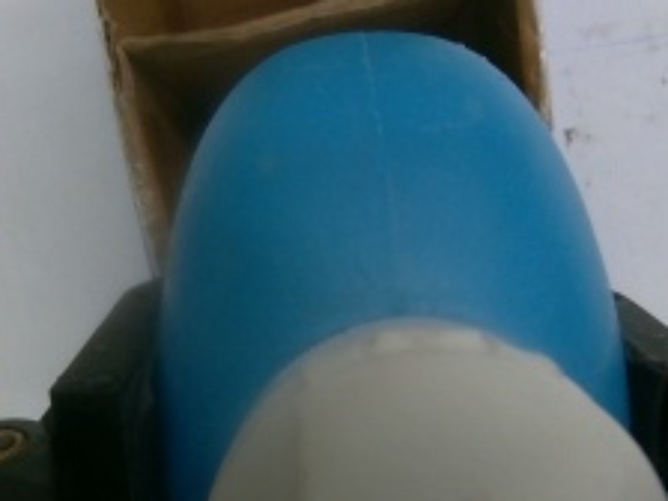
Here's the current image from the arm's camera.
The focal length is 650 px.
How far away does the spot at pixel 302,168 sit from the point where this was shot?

7.8 centimeters

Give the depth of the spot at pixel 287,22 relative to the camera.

15.3 centimeters

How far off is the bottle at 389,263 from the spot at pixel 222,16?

26.9 centimeters

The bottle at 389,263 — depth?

7.1 centimeters

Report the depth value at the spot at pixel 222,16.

30.8 centimeters

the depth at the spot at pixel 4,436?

6.8 centimeters

